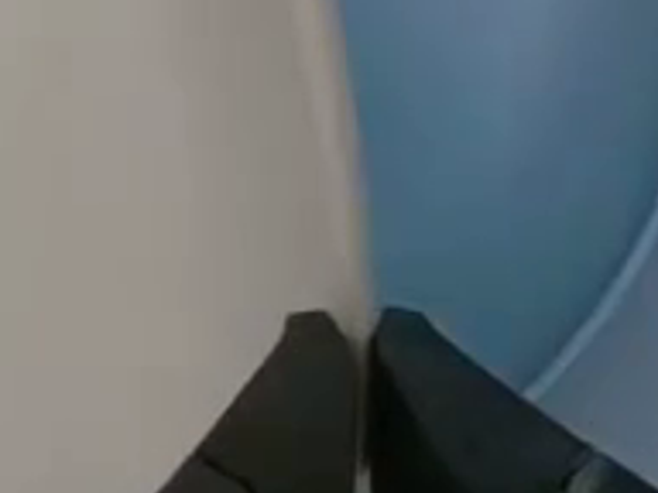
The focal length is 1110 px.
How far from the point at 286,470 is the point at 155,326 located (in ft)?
0.19

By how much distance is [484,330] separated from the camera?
0.770 ft

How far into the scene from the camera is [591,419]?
23.8 centimetres

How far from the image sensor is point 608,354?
23.6 centimetres

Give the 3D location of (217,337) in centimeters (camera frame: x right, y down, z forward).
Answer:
(-1.2, 1.0, 12.3)

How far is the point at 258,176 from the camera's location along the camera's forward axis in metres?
0.12

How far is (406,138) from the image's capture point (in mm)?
239

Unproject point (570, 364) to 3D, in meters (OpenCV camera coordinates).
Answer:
(0.049, 0.024, 0.236)

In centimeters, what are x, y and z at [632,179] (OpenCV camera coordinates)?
(6.0, -1.4, 22.6)

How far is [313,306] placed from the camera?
0.12 meters

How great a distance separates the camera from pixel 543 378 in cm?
23.0

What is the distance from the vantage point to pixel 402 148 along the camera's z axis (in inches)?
9.42

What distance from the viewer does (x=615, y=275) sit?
22.6cm
